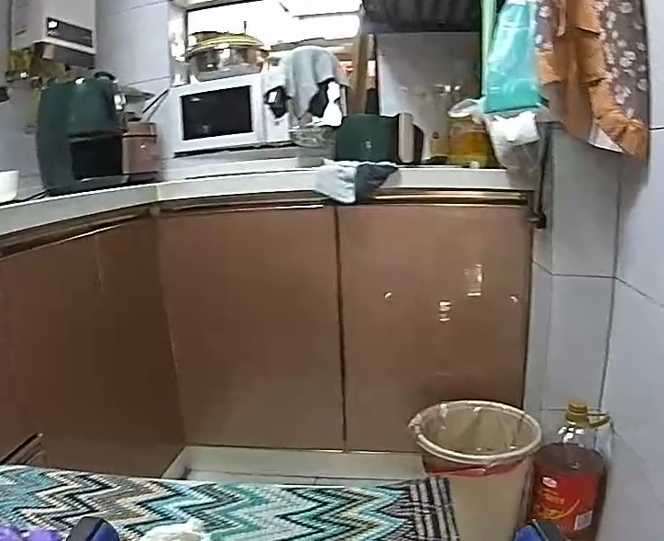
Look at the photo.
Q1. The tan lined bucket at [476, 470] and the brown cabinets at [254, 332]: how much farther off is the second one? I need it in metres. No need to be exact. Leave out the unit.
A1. 0.4

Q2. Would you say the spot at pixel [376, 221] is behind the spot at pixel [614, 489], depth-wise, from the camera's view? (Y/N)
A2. Y

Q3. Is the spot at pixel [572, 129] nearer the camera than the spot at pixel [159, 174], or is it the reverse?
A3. spot at pixel [572, 129]

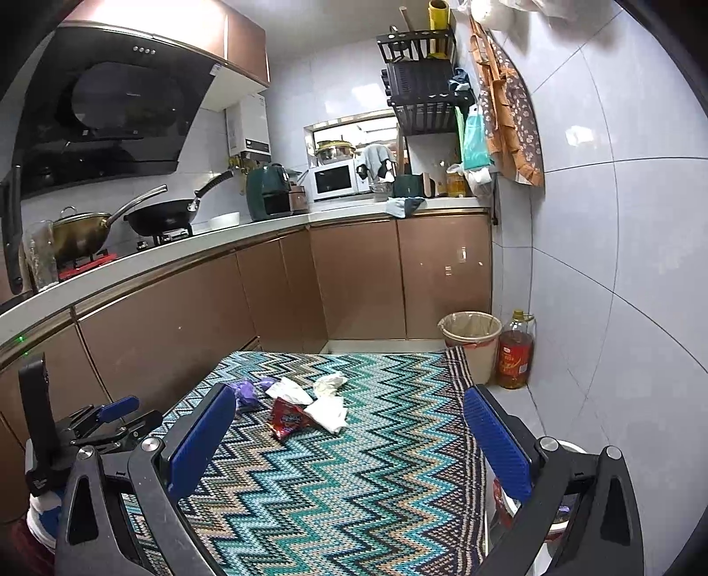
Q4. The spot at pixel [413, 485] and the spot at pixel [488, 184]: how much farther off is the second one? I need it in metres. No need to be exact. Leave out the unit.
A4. 0.6

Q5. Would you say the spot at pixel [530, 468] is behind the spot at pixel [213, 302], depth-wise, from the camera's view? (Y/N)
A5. N

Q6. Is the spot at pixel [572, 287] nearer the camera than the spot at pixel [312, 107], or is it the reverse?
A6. spot at pixel [572, 287]

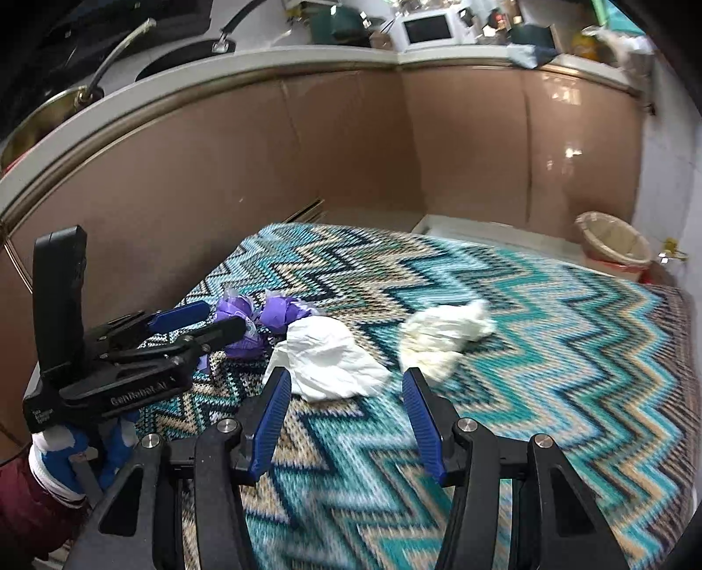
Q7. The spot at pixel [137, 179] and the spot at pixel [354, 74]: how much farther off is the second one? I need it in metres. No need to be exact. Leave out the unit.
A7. 0.3

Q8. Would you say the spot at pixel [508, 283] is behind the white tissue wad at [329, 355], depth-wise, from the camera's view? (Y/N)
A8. Y

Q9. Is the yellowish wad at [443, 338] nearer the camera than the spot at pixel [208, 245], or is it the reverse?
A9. yellowish wad at [443, 338]

